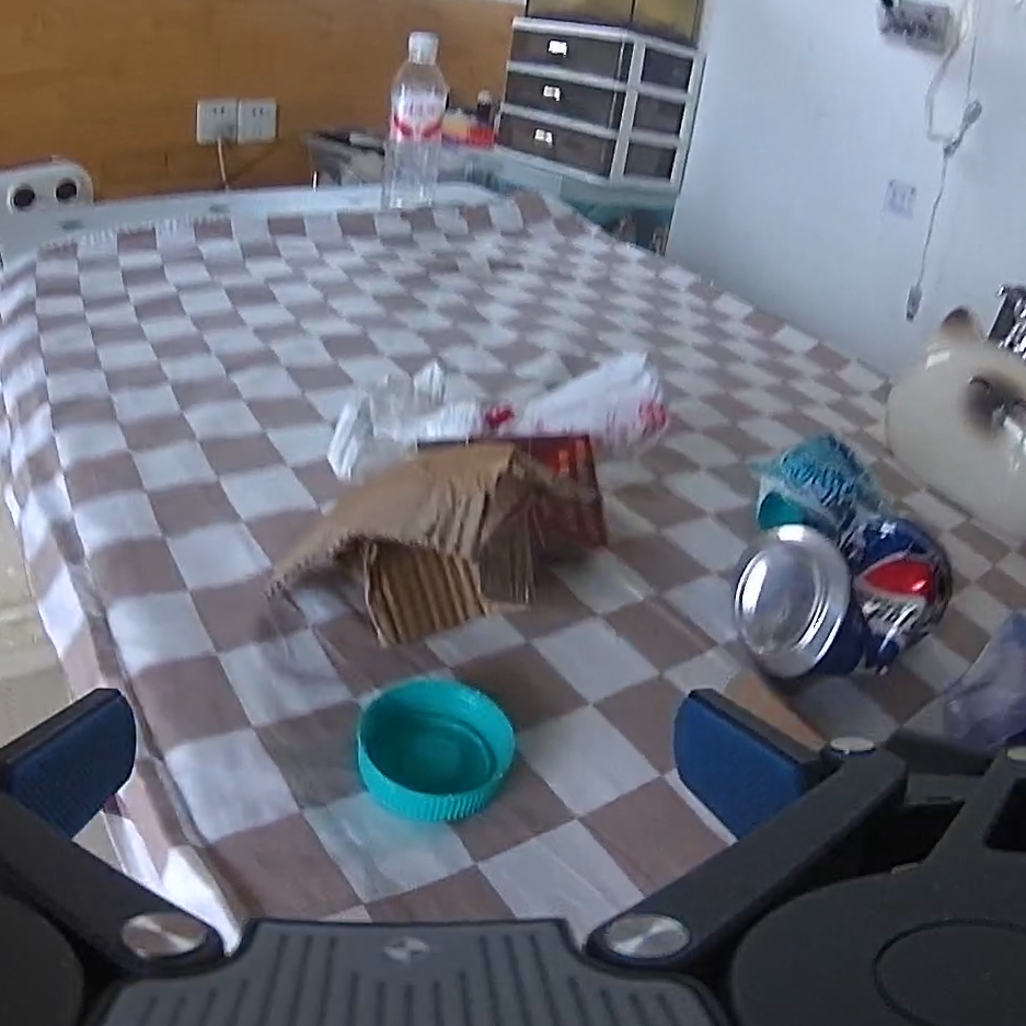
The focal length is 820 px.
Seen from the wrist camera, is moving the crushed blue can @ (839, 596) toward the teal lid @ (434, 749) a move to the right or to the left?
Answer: Left
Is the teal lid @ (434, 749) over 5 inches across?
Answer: No
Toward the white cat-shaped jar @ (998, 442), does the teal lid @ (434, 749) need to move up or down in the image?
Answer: Up
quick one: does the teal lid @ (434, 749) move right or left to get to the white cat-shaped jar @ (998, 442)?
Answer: Right
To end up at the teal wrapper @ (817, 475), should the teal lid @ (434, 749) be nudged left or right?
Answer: Right
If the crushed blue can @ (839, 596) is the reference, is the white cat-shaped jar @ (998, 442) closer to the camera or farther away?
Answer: Farther
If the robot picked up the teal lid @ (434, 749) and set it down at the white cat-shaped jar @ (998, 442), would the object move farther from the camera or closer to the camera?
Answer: Farther
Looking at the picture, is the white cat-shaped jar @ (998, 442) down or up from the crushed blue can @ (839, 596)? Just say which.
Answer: Up
